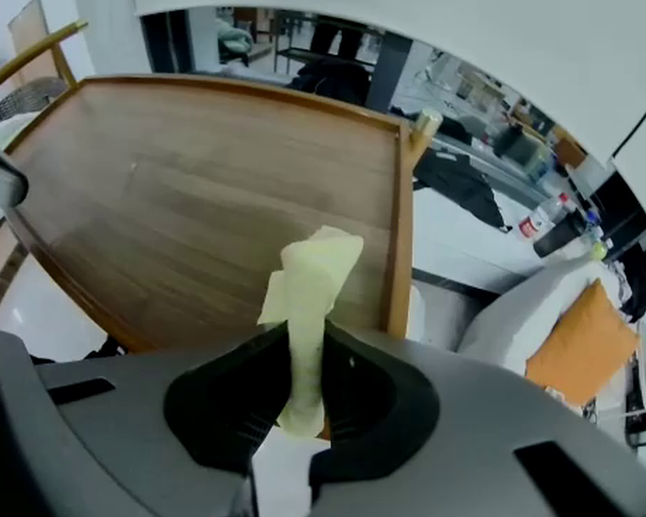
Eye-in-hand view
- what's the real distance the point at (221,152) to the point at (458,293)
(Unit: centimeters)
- 101.4 cm
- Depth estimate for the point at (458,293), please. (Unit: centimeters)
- 87.4 cm
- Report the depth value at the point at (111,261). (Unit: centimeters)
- 11.9 cm
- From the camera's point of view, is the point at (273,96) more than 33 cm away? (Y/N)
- N
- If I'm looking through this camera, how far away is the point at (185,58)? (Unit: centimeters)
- 59.9 cm
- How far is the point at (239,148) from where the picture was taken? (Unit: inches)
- 6.9 in
